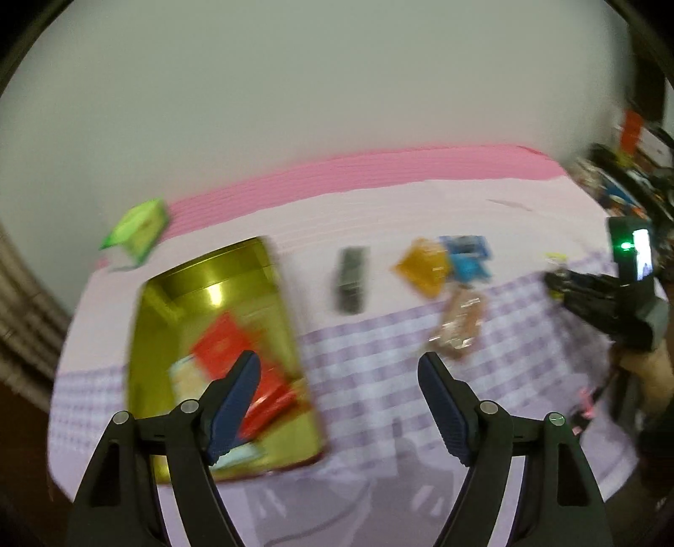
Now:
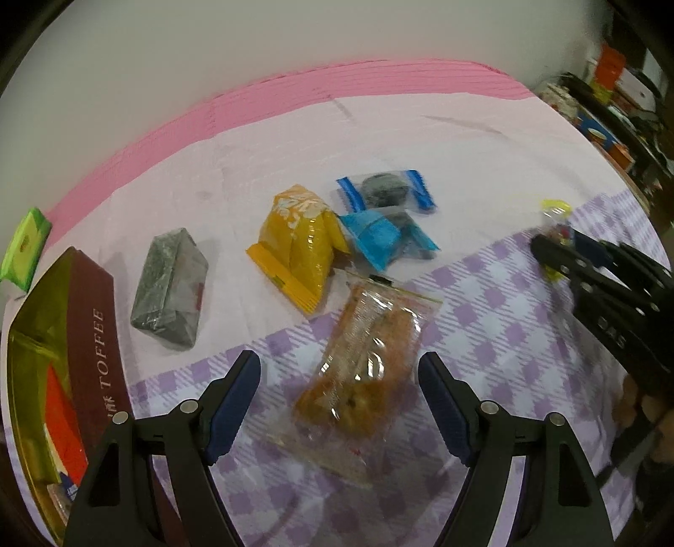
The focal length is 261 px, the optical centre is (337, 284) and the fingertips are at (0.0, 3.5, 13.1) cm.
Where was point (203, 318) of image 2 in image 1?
[367, 298]
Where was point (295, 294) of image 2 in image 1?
[425, 290]
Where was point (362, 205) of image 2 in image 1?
[453, 251]
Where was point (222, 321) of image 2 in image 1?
[381, 300]
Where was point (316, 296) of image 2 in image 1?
[436, 292]
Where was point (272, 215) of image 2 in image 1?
[413, 249]
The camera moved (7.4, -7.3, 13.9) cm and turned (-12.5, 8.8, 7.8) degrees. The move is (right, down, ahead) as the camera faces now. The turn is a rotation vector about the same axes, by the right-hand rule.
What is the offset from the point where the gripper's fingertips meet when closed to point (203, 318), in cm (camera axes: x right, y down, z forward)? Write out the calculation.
Same point in image 1: (367, 298)
Lens distortion: too large to triangulate
Depth by eye ≈ 15.3 cm
Right of the camera ≈ -8.8 cm
Down from the camera ≈ 2.2 cm
Offset = (right, down, depth) - fingertips = (-8.8, 2.2, 15.3) - (0.0, 3.5, 13.1) = (-8.8, -1.3, 2.2) cm
Would closing now pinch that exact spot? no
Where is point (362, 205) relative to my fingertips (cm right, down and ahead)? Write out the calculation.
Same point in image 1: (453, 251)
Lens distortion: too large to triangulate
Depth by eye ≈ 17.2 cm
Right of the camera ≈ 1.7 cm
Down from the camera ≈ -5.4 cm
Offset = (right, down, depth) - fingertips = (1.7, -5.4, 17.2) - (0.0, 3.5, 13.1) = (1.7, -8.9, 4.1) cm
Would closing now pinch that exact spot? no
